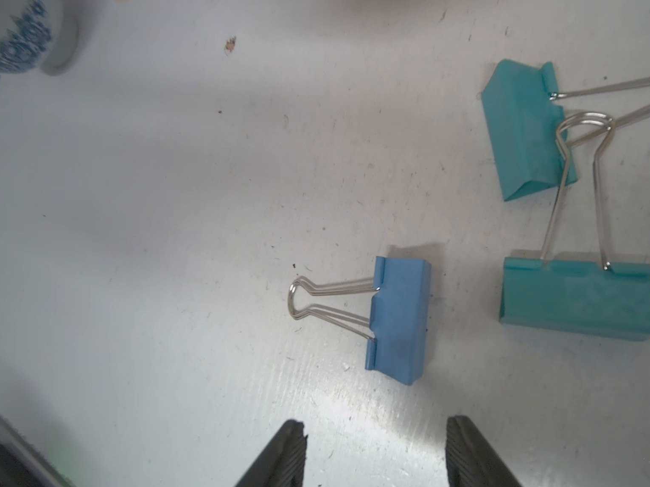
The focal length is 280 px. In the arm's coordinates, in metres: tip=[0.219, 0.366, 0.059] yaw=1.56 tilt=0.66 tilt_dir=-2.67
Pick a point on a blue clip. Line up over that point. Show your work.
Blue clip: pixel (398, 320)
Spot straight below the gripper: (396, 390)
Offset right in the image ≈ 0.004 m
Offset up in the image ≈ 0.032 m
Image right, in the arm's axes = (cos(yaw), sin(yaw)) = (cos(1.56), sin(1.56)) = (0.011, 1.000)
Image up, in the arm's axes = (-sin(yaw), cos(yaw)) = (-1.000, 0.011)
Move = offset right × image right + offset up × image up = 0.004 × (0.011, 1.000) + 0.032 × (-1.000, 0.011) = (-0.032, 0.004) m
Target = tip + move = (0.219, 0.366) + (-0.032, 0.004) = (0.187, 0.370) m
Distance to move = √((-0.032)² + 0.004²) = 0.032 m
Lined up before moving (within 0.02 m)? 0.032 ≥ 0.02, so no
